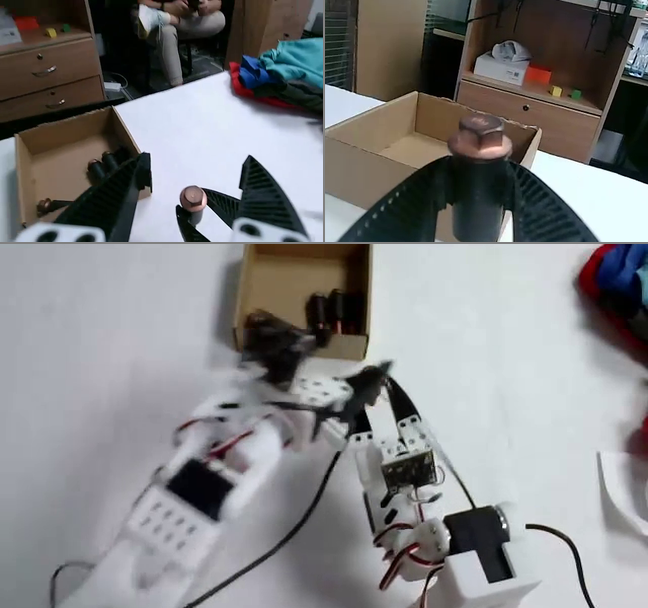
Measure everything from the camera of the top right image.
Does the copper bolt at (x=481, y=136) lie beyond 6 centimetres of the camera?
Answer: Yes
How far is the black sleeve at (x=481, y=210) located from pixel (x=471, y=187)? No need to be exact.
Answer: ~1 centimetre
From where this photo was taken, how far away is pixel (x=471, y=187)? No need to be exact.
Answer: ~12 centimetres
